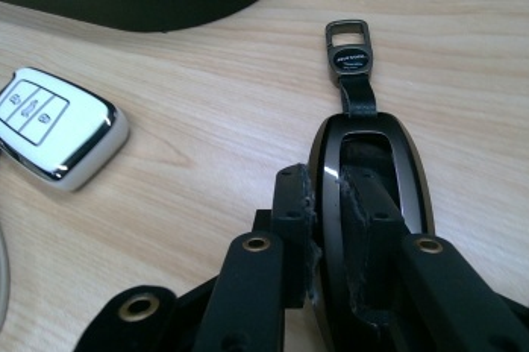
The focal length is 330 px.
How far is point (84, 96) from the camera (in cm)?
13.9
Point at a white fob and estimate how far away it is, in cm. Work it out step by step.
Position in the image: (56, 126)
Endpoints: (24, 166), (82, 88)
Apparent span = sqrt((82 - 24)^2 + (166 - 88)^2) = 97 px
Real span ≈ 3.9 cm
Distance from the camera = focal length * real span / apparent span = 330 * 3.9 / 97 = 13.3 cm
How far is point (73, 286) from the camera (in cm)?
11.7
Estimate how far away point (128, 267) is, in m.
0.118
